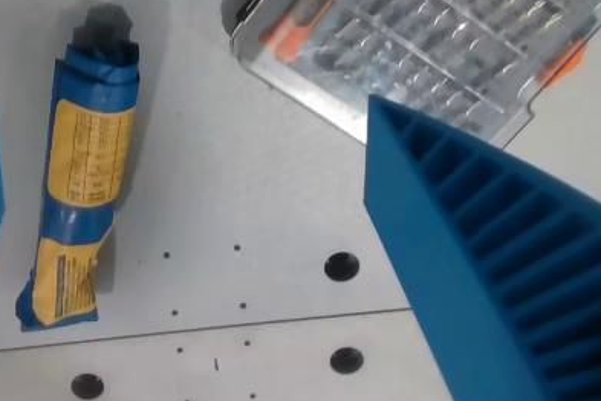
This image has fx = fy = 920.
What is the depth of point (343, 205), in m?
0.46
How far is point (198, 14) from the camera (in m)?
0.41
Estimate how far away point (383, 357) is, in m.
0.50
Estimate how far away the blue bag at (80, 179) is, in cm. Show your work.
True span ≈ 15.8 cm
Edge pixels: (57, 325), (108, 7)
Apparent span = √((108 − 57)² + (325 − 7)²) = 322 px
Depth = focal length × true span ÷ apparent span = 920 × 15.8 ÷ 322 = 45.1 cm
